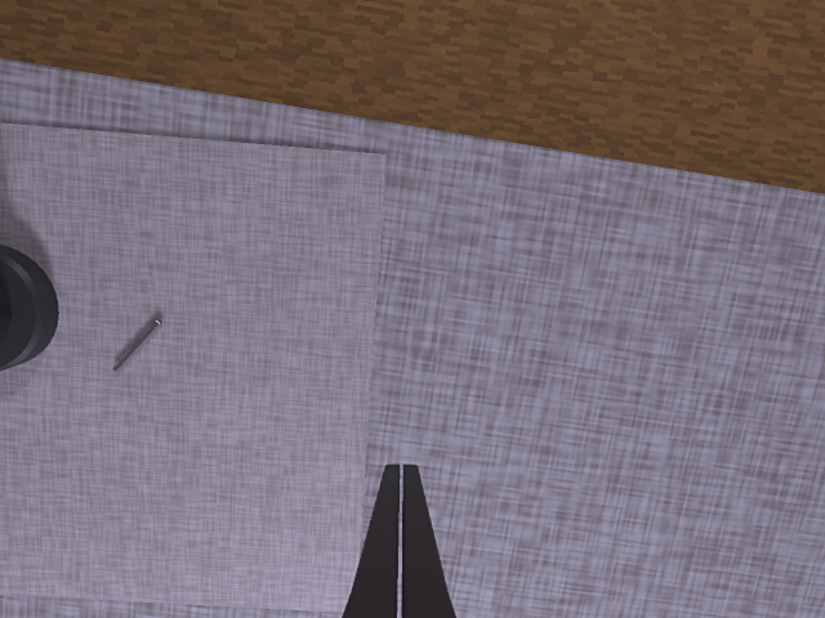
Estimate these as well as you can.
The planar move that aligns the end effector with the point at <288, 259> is 3.3 inches left and 1.7 inches up.
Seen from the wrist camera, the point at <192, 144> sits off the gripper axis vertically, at 4.8 inches up.
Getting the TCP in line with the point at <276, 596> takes 4.0 inches left and 8.9 inches down.
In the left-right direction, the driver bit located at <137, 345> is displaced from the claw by 7.6 inches left.
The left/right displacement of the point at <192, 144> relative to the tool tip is 5.7 inches left.
